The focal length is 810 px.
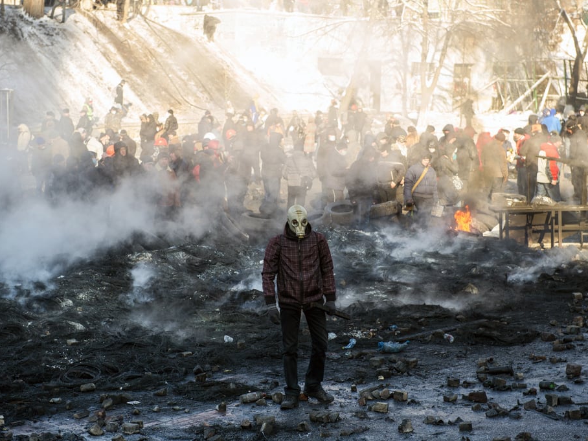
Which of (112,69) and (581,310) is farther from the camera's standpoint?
(112,69)

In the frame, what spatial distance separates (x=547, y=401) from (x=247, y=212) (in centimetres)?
912

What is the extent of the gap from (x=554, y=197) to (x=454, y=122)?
19.1 m

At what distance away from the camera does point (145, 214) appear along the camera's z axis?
1331 centimetres

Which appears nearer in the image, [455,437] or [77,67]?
[455,437]

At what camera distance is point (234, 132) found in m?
18.6

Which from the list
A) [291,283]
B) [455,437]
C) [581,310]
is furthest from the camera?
[581,310]

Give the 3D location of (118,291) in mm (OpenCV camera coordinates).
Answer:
(-2232, 904, 10321)

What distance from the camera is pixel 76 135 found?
14.7 m

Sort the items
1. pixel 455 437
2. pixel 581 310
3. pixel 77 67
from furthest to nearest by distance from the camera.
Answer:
pixel 77 67 → pixel 581 310 → pixel 455 437

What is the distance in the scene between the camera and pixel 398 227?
46.0 ft

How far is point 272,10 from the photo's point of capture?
38.7 metres

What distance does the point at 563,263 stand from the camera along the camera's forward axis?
464 inches

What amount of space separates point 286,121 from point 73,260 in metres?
21.5

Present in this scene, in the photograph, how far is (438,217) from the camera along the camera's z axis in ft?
43.9

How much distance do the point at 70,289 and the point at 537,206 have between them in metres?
7.34

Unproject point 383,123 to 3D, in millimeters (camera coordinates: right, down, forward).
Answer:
(3677, -3983, 33298)

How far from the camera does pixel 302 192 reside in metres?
15.1

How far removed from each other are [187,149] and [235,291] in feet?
19.7

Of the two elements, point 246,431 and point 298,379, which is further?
point 298,379

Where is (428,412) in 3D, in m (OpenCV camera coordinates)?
(1.04, 1.49, 6.31)

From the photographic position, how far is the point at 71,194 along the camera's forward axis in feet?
43.9

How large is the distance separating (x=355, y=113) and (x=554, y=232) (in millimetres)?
11100
